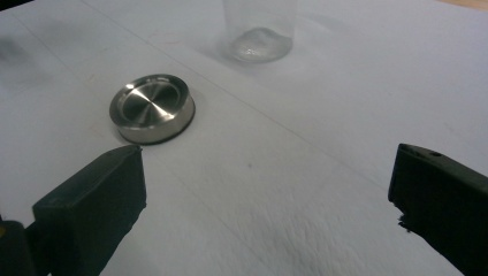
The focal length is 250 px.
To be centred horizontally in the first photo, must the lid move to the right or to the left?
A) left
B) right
B
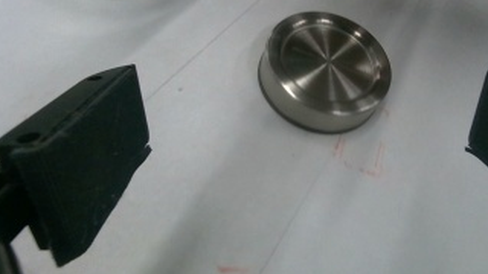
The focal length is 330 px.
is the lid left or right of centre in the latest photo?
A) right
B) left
A
